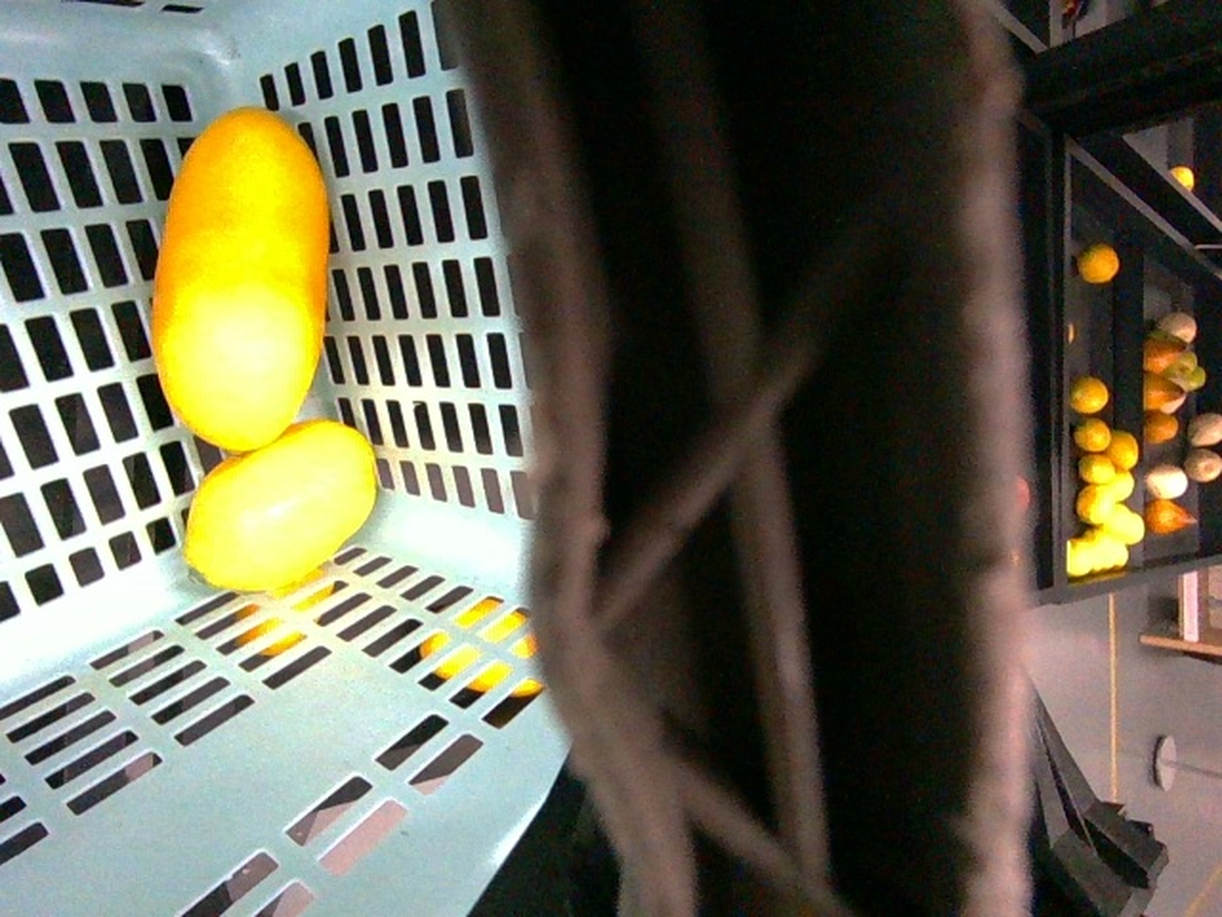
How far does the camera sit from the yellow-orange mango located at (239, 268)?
0.251 metres
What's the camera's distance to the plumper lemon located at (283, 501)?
0.288 metres
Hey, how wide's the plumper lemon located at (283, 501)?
0.054 metres
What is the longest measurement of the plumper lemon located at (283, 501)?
0.081 metres
